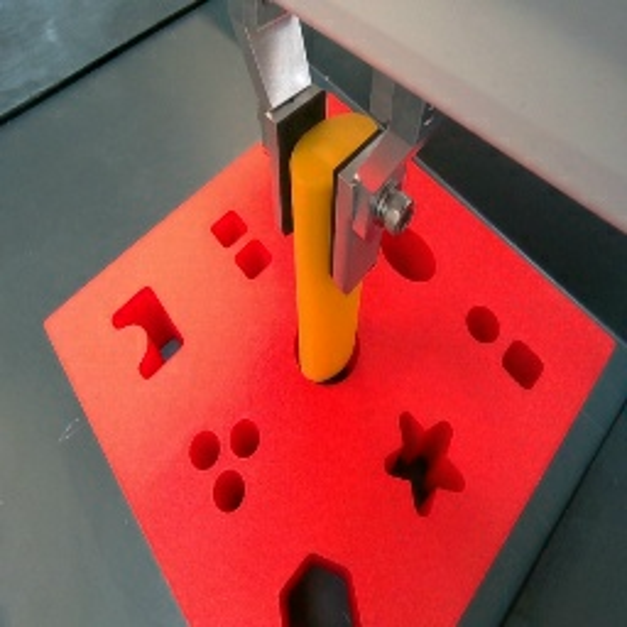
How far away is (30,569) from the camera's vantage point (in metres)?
0.22

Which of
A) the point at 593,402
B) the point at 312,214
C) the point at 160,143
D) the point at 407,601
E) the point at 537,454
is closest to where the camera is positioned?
the point at 312,214

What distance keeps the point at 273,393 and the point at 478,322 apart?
0.12 meters

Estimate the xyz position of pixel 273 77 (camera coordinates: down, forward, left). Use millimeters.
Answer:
(-59, 127, 11)

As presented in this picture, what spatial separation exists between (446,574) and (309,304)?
4.22 inches

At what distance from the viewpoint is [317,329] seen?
0.579 ft

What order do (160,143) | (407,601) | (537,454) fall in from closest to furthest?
(407,601) < (537,454) < (160,143)

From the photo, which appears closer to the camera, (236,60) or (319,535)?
(319,535)

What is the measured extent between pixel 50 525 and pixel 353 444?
185mm

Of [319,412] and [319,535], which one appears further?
[319,412]

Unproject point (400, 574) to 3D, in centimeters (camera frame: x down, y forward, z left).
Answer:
(8.6, 16.7, -4.1)

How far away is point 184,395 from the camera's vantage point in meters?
0.20

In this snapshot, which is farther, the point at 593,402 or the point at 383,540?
the point at 593,402

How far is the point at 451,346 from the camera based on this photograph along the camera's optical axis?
20.9cm

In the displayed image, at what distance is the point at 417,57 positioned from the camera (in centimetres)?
7.2

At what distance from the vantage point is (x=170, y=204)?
32.0 centimetres

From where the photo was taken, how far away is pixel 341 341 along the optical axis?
0.607 ft

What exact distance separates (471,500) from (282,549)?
89 mm

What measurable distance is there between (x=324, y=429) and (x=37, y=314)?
23.1cm

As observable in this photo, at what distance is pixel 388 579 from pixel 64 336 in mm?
197

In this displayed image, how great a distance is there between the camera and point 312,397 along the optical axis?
0.653 ft

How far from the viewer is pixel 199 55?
398 mm

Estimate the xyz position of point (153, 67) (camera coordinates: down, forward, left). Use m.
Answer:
(-0.191, 0.392, 0.158)
